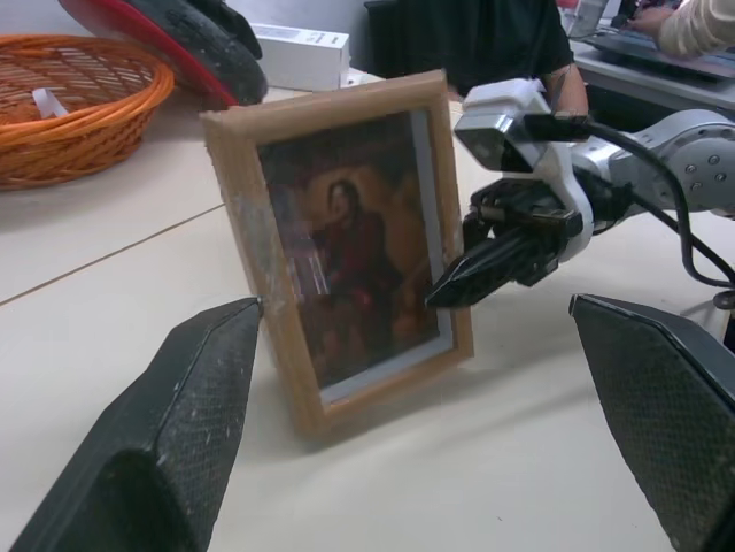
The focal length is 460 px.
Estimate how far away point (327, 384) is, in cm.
24.2
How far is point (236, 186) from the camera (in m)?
0.192
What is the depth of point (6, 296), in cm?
31.4
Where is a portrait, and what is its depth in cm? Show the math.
Location: (338, 183)
Opposite edges: (322, 94), (378, 399)
Apparent size = √((378 - 322)² + (399 - 94)²) = 310 px
Real size ≈ 15.9 cm
Distance = focal length × real size / apparent size = 460 × 15.9 / 310 = 23.6 cm
